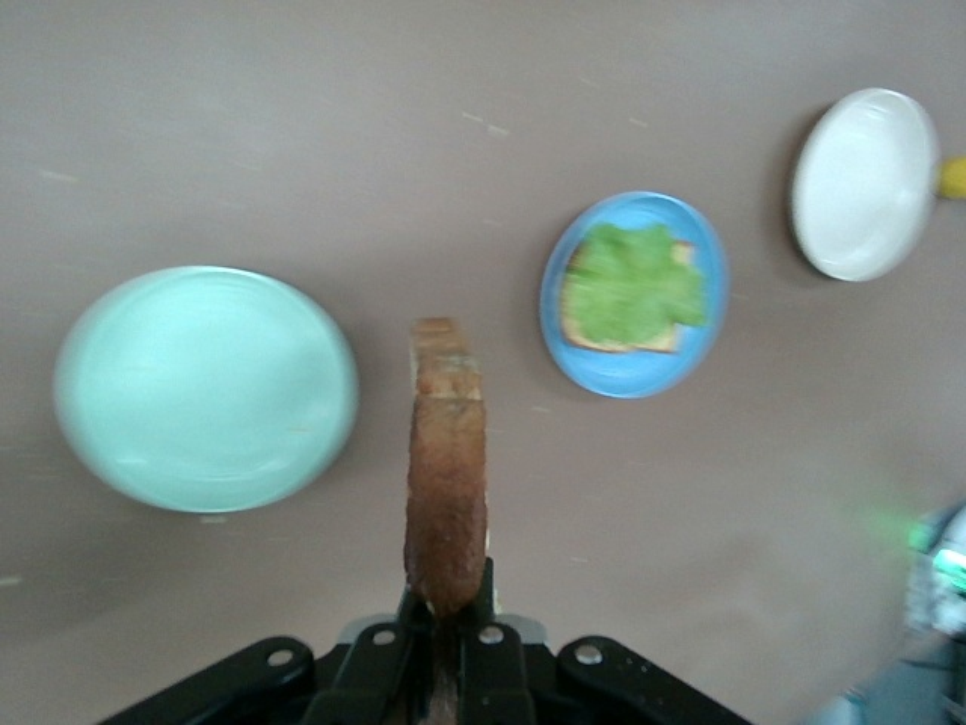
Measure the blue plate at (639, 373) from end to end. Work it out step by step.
Actual span: about 19.9 cm
Opposite edges: (613, 397), (654, 194)
Apparent span = sqrt((654 - 613)^2 + (397 - 194)^2) = 207 px
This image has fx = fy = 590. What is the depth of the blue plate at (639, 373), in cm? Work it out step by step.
Depth = focal length * actual span / apparent span = 590 * 19.9 / 207 = 56.7 cm
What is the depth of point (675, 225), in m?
0.573
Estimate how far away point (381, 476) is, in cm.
54.6
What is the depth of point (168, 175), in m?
0.427
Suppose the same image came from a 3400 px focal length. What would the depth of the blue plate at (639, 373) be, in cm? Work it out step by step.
Depth = focal length * actual span / apparent span = 3400 * 19.9 / 207 = 326.9 cm
